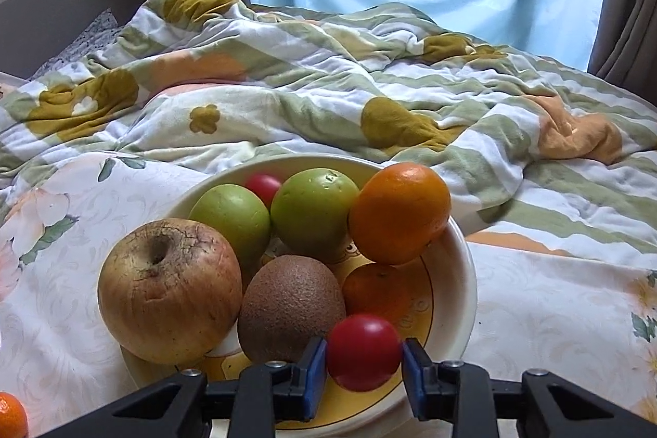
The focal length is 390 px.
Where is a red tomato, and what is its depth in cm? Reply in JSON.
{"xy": [362, 347], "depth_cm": 12.9}
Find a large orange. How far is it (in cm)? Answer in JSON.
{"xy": [400, 210], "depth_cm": 18.9}
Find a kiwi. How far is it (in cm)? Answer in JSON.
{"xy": [293, 302], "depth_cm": 17.0}
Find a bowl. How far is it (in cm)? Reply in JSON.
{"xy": [440, 279], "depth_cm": 21.0}
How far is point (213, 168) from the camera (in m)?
0.600
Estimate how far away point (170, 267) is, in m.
0.146
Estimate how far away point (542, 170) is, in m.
0.607
